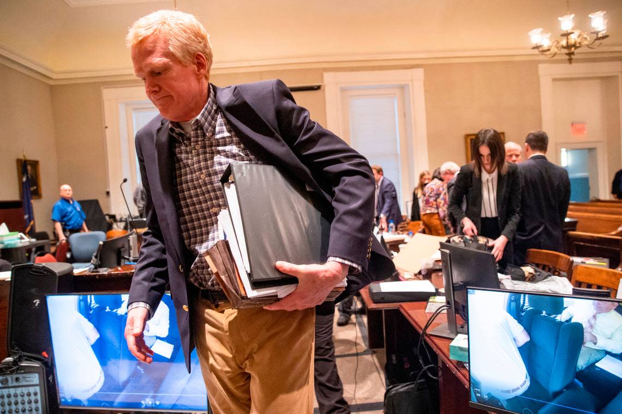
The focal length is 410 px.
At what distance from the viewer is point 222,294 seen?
3.40 feet

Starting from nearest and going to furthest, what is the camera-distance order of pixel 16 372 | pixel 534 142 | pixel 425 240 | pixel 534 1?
pixel 16 372, pixel 425 240, pixel 534 142, pixel 534 1

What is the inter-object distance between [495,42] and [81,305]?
914cm

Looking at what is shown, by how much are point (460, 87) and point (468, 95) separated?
0.76 ft

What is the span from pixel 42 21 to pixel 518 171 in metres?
8.00

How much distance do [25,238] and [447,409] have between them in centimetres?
524

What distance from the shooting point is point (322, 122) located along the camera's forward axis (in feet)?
27.5

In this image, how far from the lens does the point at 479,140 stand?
9.95ft

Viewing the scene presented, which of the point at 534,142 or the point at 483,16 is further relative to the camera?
the point at 483,16

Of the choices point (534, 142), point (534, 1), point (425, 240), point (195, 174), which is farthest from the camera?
point (534, 1)

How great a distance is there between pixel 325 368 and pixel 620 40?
10.1m

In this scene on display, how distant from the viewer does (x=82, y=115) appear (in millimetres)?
8375

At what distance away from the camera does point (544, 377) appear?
1055mm

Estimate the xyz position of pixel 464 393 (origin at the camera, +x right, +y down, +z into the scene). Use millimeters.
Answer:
(623, 758, 1664)

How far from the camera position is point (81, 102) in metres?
8.36

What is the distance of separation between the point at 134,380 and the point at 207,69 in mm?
1370

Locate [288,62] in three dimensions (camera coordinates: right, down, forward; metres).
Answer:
(-0.45, -2.92, 8.29)

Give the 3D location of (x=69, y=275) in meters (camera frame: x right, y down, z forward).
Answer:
(-1.22, 0.35, 2.08)

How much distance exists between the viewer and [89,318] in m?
1.71

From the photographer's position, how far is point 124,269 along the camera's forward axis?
10.2 ft

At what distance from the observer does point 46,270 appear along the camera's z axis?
191cm

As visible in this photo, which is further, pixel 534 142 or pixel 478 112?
pixel 478 112

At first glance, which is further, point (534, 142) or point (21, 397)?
point (534, 142)
